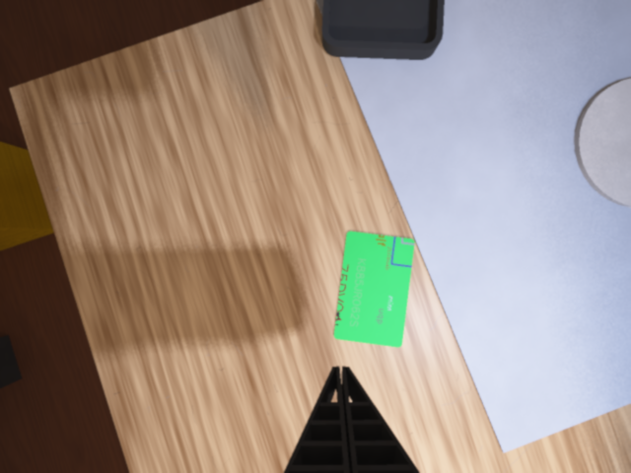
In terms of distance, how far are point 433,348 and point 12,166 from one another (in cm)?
139.3

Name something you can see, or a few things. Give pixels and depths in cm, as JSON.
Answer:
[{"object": "card", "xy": [374, 289], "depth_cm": 22.6}]

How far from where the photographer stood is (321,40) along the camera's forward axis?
23.0 cm

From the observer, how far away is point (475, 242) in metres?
0.22

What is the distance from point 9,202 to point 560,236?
4.526 feet

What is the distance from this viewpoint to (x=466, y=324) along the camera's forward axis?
222 millimetres

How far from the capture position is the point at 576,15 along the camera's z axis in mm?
224

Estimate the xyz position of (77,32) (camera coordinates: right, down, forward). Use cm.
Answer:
(-91.4, -78.5, 109.9)

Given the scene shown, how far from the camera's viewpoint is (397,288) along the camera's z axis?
0.23 meters

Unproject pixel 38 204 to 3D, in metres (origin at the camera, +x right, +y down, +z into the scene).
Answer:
(-0.991, -0.115, 1.026)

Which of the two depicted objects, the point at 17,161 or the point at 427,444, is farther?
the point at 17,161

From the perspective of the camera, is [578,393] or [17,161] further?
[17,161]

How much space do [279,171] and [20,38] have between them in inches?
62.22

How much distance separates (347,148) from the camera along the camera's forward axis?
22.8cm

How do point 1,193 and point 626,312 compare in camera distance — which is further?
point 1,193

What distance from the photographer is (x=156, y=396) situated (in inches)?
9.01

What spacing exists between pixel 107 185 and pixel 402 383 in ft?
0.93

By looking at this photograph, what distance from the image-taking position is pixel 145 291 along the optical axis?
0.23m
